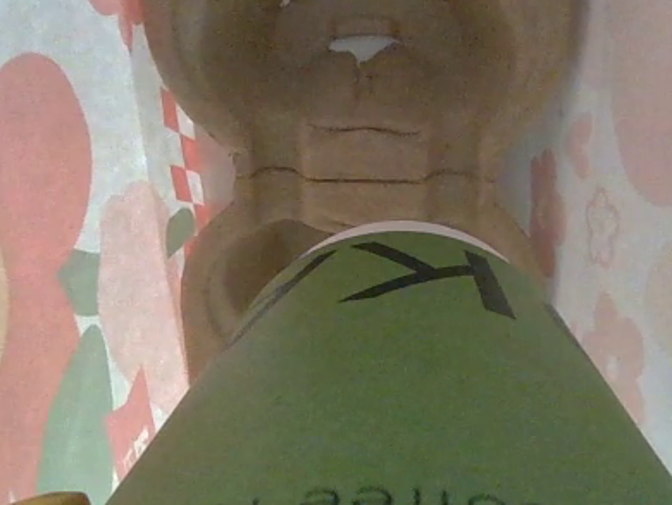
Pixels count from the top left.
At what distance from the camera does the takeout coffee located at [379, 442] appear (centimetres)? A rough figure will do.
I'd say 6 cm.
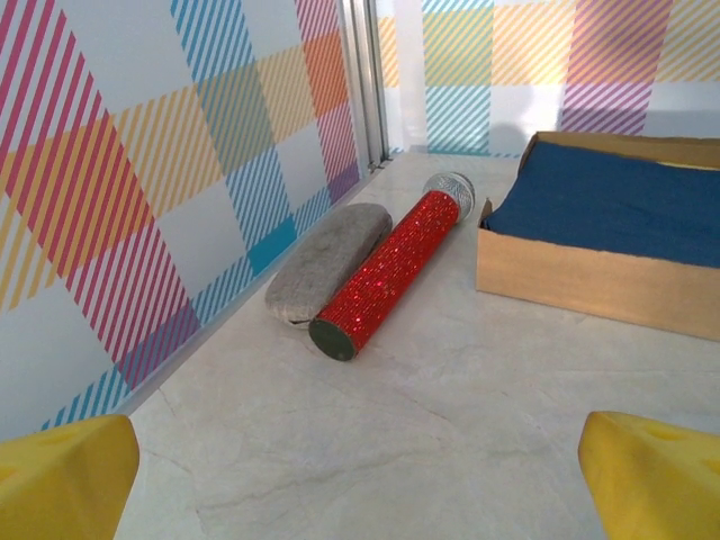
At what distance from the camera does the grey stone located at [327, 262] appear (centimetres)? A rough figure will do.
I'd say 35 cm.
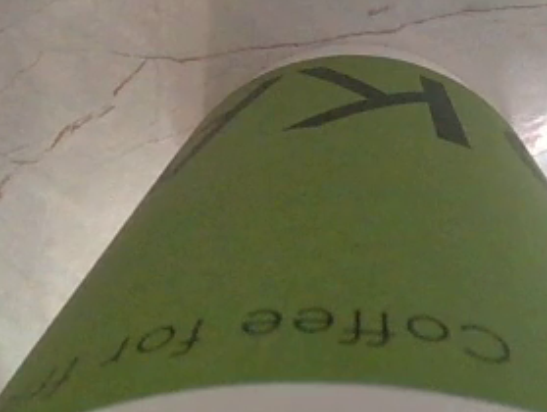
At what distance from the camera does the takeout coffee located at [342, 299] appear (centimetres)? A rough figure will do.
I'd say 7 cm.
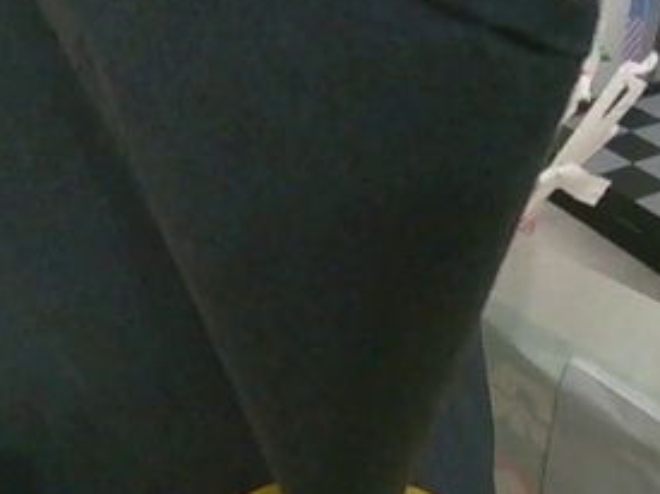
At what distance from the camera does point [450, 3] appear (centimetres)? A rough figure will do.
I'd say 5 cm.
